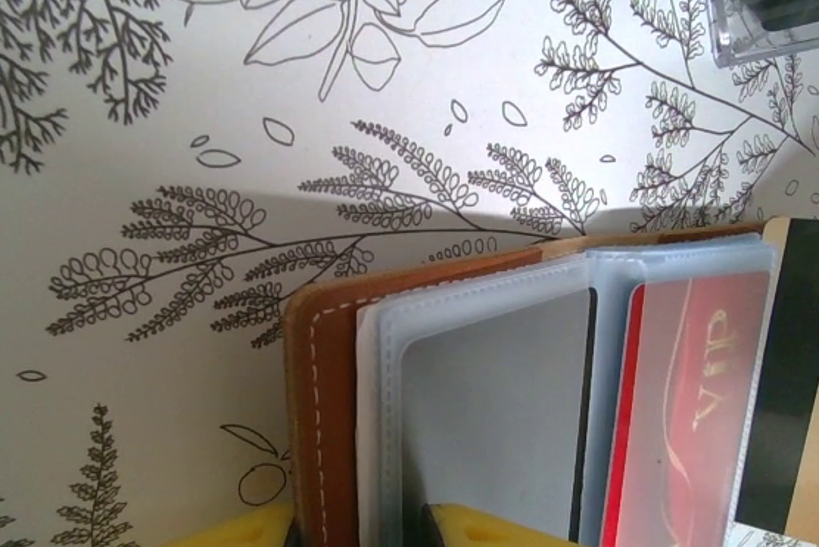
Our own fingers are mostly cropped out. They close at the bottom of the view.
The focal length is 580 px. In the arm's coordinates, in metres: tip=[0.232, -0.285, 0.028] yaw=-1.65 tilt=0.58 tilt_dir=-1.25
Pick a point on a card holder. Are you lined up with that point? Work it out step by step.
Card holder: at (323, 409)
Where the gripper would land: (366, 529)
Gap right in the image ≈ -0.011 m
Gap up in the image ≈ 0.026 m
Image right, in the arm's axes = (cos(yaw), sin(yaw)) = (cos(-1.65), sin(-1.65)) = (-0.079, -0.997)
Image up, in the arm's axes = (-sin(yaw), cos(yaw)) = (0.997, -0.079)
Move = gap right × image right + gap up × image up = -0.011 × (-0.079, -0.997) + 0.026 × (0.997, -0.079) = (0.027, 0.009) m
New position = tip + move = (0.232, -0.285) + (0.027, 0.009) = (0.259, -0.276) m
Distance to move = √(0.027² + 0.009²) = 0.028 m
Lined up (within 0.02 m)? 0.028 ≥ 0.02, so no
